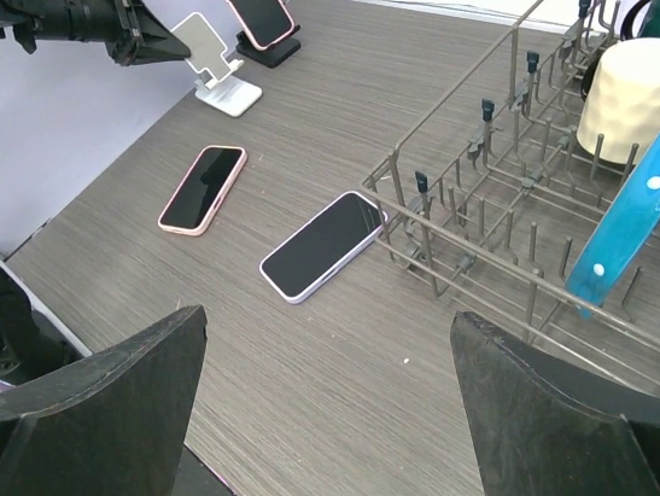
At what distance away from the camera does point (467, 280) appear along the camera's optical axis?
1.571 ft

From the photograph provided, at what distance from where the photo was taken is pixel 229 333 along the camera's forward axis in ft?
1.70

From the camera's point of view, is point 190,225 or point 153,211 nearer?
point 190,225

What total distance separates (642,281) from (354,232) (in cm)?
28.8

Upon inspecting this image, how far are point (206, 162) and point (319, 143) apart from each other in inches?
6.47

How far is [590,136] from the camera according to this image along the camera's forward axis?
462mm

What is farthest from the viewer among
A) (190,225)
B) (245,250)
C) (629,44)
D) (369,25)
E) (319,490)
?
(369,25)

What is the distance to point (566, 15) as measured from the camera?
67.3cm

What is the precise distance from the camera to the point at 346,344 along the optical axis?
1.556ft

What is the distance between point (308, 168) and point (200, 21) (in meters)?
0.29

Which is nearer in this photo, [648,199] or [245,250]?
[648,199]

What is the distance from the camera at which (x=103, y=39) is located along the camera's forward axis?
2.031 ft

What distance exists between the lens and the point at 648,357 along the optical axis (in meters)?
0.39

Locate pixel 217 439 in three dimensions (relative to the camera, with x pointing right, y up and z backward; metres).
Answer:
(-0.109, -0.187, -0.453)

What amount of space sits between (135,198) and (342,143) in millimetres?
312

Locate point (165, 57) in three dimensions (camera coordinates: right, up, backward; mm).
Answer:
(-231, 268, -672)

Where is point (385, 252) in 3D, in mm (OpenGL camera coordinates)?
(62, -6, -524)

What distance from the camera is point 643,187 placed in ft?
0.83

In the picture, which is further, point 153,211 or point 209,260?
point 153,211

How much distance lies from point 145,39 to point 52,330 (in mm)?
399

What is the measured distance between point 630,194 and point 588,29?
39.3 cm

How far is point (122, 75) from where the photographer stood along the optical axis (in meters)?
0.79

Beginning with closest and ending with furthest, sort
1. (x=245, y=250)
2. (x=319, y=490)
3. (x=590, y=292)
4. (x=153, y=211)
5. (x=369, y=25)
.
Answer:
1. (x=590, y=292)
2. (x=319, y=490)
3. (x=245, y=250)
4. (x=153, y=211)
5. (x=369, y=25)
